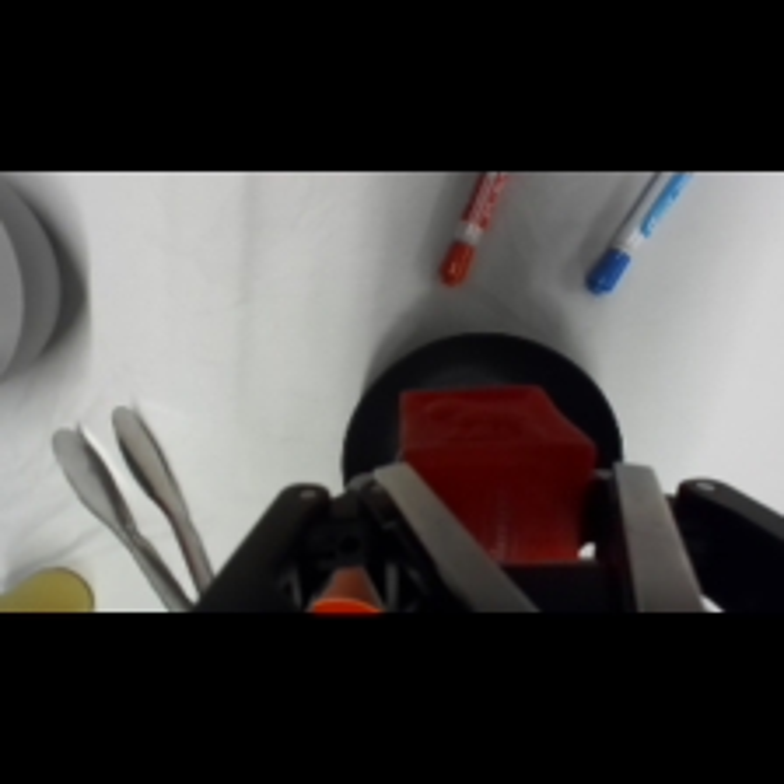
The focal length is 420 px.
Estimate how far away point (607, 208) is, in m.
0.285
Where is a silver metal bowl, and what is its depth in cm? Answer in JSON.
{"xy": [29, 264], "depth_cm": 25.6}
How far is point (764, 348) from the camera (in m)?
0.303
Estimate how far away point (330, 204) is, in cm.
29.1
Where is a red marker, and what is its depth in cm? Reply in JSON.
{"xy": [488, 190], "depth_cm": 27.0}
